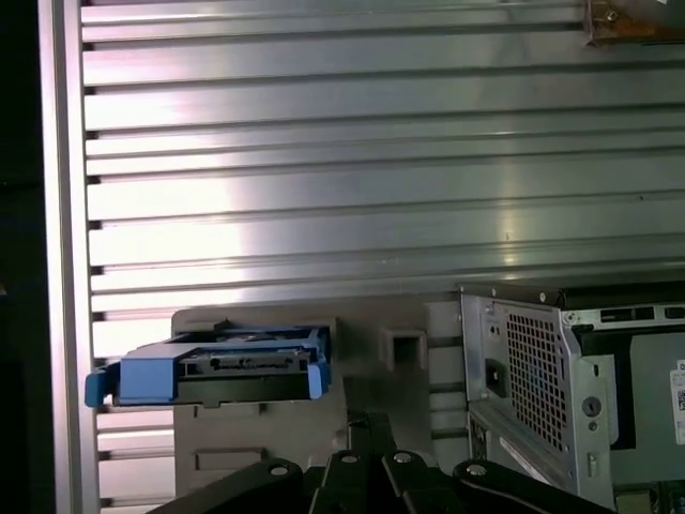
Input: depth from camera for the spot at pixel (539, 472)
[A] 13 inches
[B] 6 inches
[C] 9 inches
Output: [C]
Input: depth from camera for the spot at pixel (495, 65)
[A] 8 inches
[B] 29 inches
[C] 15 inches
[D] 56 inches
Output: [C]
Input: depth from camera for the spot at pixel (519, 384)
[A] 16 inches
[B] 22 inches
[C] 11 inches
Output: [C]
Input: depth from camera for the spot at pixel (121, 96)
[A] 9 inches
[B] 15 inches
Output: [B]
